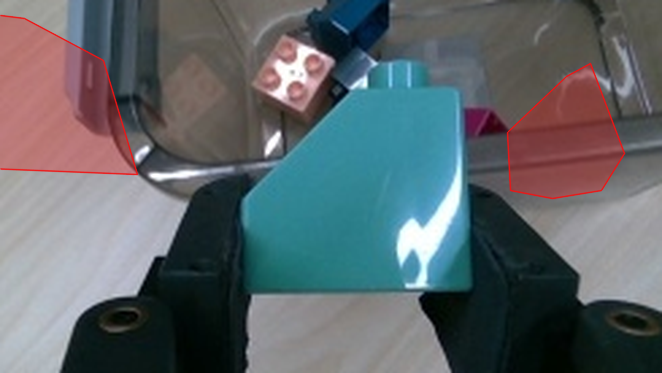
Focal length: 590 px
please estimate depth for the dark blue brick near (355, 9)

Around 29 centimeters.

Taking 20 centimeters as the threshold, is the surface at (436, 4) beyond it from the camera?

Yes.

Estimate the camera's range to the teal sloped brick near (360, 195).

Around 9 centimeters.

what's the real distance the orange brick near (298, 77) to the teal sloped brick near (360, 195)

Around 21 centimeters.

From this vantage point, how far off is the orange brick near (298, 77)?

Around 29 centimeters.

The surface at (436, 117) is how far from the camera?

Around 9 centimeters.

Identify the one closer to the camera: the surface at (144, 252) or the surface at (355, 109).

The surface at (355, 109).

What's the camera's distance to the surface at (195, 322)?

Around 7 centimeters.

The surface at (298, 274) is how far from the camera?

Around 9 centimeters.

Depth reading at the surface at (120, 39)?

Around 19 centimeters.

